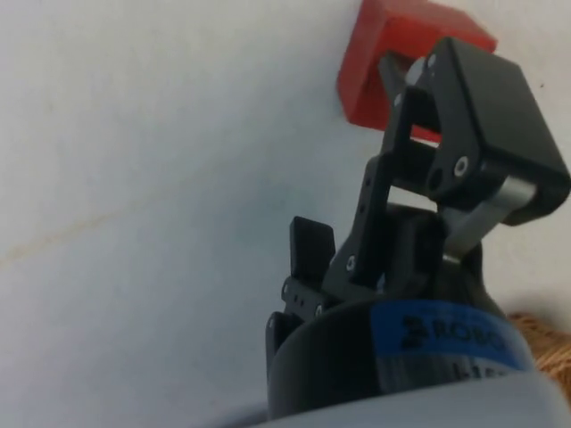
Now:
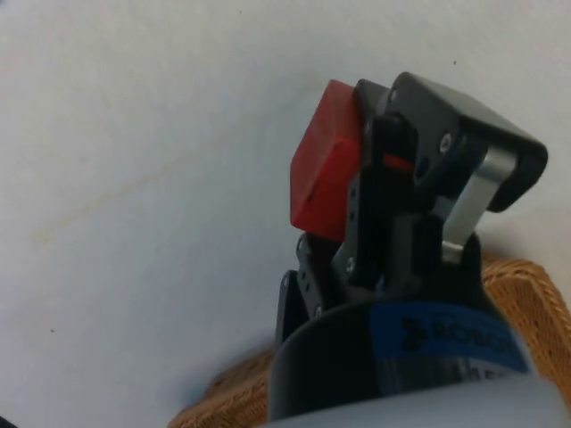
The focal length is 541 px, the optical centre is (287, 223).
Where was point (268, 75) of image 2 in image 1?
[288, 88]
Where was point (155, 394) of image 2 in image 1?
out of view
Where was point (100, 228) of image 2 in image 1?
[32, 281]
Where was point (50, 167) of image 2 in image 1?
out of view
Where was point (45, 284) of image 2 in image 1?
out of view
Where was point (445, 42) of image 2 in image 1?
[531, 58]
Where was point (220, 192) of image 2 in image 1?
[206, 238]
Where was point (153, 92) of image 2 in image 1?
[121, 102]
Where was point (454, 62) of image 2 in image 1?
[538, 86]
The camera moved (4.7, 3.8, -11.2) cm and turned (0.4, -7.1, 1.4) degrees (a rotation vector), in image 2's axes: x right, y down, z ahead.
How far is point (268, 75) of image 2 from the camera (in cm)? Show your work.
Same point in image 1: (288, 88)
Lens distortion: small
Corrected for the turn = (288, 88) rotated by (-0.4, 7.1, -1.4) degrees = (352, 90)
Parallax in x = 352 - 268 = 84 px
Pixels from centre = 352 - 287 = 65 px
Depth = (focal length * move right - pixels from centre * move ahead) / parallax = (541 * 4.7 - 65 * (-11.2)) / 84 = (2542.7 - (-728)) / 84 = 3270.7 / 84 = 38.9 cm
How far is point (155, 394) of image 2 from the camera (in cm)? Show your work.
Same point in image 1: out of view, so can't triangulate
Estimated depth ≈ 60.3 cm
